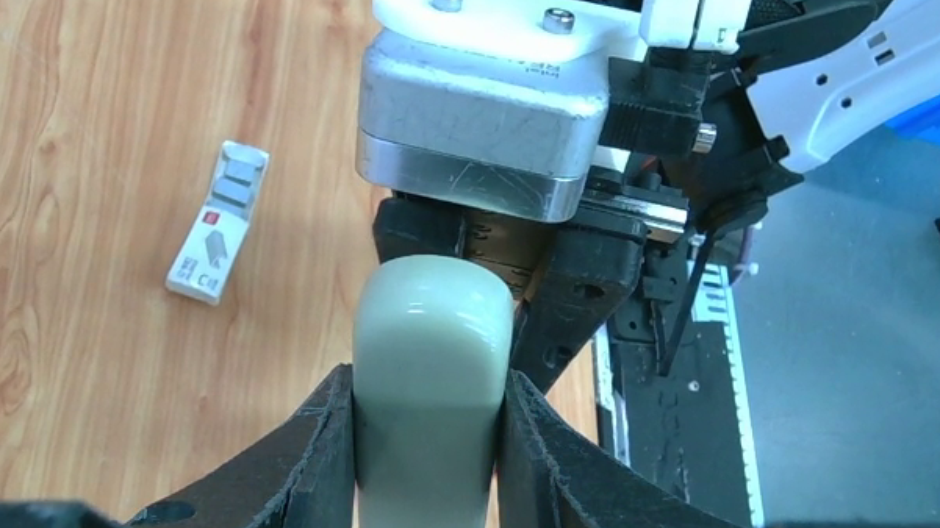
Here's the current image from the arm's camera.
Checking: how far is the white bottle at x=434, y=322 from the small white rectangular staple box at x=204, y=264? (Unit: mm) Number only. 313
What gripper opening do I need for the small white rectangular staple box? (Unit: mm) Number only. 30
